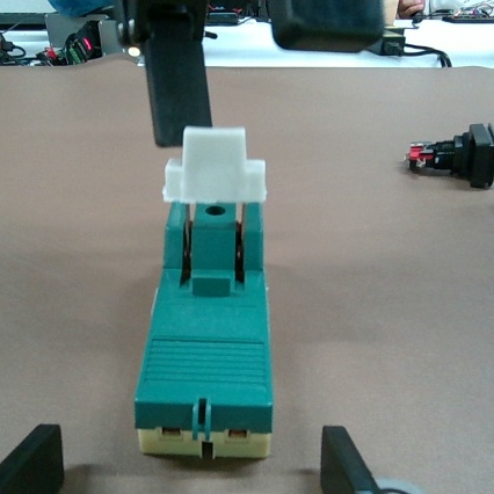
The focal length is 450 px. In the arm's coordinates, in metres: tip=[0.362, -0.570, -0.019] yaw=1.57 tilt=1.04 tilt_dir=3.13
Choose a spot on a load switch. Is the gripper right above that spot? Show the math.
Load switch: pixel (202, 347)
Where the gripper would land: (192, 453)
Gap right in the picture ≈ 0.004 m
Gap up in the picture ≈ 0.015 m
Picture right, in the arm's axes = (cos(yaw), sin(yaw)) = (cos(1.57), sin(1.57)) = (0.001, 1.000)
Picture up, in the arm's axes = (-sin(yaw), cos(yaw)) = (-1.000, 0.001)
Move = gap right × picture right + gap up × picture up = 0.004 × (0.001, 1.000) + 0.015 × (-1.000, 0.001) = (-0.015, 0.004) m
New position = tip + move = (0.362, -0.570) + (-0.015, 0.004) = (0.347, -0.566) m
Length of the move = √((-0.015)² + 0.004²) = 0.016 m
Lined up (within 0.02 m)? 0.016 < 0.02, so yes
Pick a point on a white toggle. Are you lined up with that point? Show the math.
White toggle: pixel (213, 168)
Where the gripper would land: (192, 453)
Gap right in the picture ≈ 0.007 m
Gap up in the picture ≈ 0.073 m
Picture right, in the arm's axes = (cos(yaw), sin(yaw)) = (cos(1.57), sin(1.57)) = (0.001, 1.000)
Picture up, in the arm's axes = (-sin(yaw), cos(yaw)) = (-1.000, 0.001)
Move = gap right × picture right + gap up × picture up = 0.007 × (0.001, 1.000) + 0.073 × (-1.000, 0.001) = (-0.073, 0.007) m
New position = tip + move = (0.362, -0.570) + (-0.073, 0.007) = (0.289, -0.563) m
Length of the move = √((-0.073)² + 0.007²) = 0.073 m
Lined up (within 0.02 m)? 0.073 ≥ 0.02, so no
